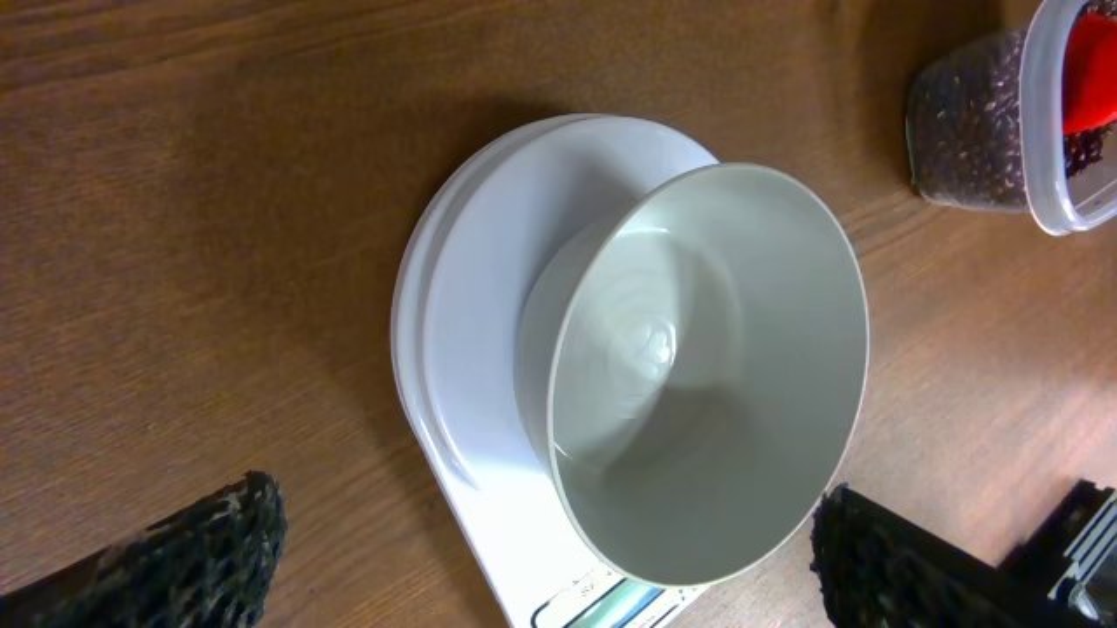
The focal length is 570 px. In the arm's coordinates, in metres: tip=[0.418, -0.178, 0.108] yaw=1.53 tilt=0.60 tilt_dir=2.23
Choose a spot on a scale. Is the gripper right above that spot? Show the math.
Scale: at (568, 171)
Where the gripper would land: (425, 405)
Error right in the image ≈ 0.043 m
Error up in the image ≈ 0.071 m
Image right, in the arm's axes = (cos(yaw), sin(yaw)) = (cos(1.53), sin(1.53)) = (0.041, 0.999)
Image up, in the arm's axes = (-sin(yaw), cos(yaw)) = (-0.999, 0.041)
Move = error right × image right + error up × image up = 0.043 × (0.041, 0.999) + 0.071 × (-0.999, 0.041) = (-0.069, 0.046) m
New position = tip + move = (0.418, -0.178) + (-0.069, 0.046) = (0.349, -0.132) m
Distance to move = √((-0.069)² + 0.046²) = 0.083 m
Lined up (within 0.02 m)? 0.083 ≥ 0.02, so no
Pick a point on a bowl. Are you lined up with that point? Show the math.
Bowl: at (692, 337)
Where the gripper would land: (425, 405)
Error right in the image ≈ 0.095 m
Error up in the image ≈ 0.017 m
Image right, in the arm's axes = (cos(yaw), sin(yaw)) = (cos(1.53), sin(1.53)) = (0.041, 0.999)
Image up, in the arm's axes = (-sin(yaw), cos(yaw)) = (-0.999, 0.041)
Move = error right × image right + error up × image up = 0.095 × (0.041, 0.999) + 0.017 × (-0.999, 0.041) = (-0.013, 0.096) m
New position = tip + move = (0.418, -0.178) + (-0.013, 0.096) = (0.405, -0.082) m
Distance to move = √((-0.013)² + 0.096²) = 0.097 m
Lined up (within 0.02 m)? 0.097 ≥ 0.02, so no
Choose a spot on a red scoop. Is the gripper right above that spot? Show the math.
Red scoop: at (1084, 86)
Where the gripper would land: (425, 405)
Error right in the image ≈ 0.348 m
Error up in the image ≈ 0.140 m
Image right, in the arm's axes = (cos(yaw), sin(yaw)) = (cos(1.53), sin(1.53)) = (0.041, 0.999)
Image up, in the arm's axes = (-sin(yaw), cos(yaw)) = (-0.999, 0.041)
Move = error right × image right + error up × image up = 0.348 × (0.041, 0.999) + 0.140 × (-0.999, 0.041) = (-0.126, 0.353) m
New position = tip + move = (0.418, -0.178) + (-0.126, 0.353) = (0.292, 0.175) m
Distance to move = √((-0.126)² + 0.353²) = 0.375 m
Lined up (within 0.02 m)? 0.375 ≥ 0.02, so no
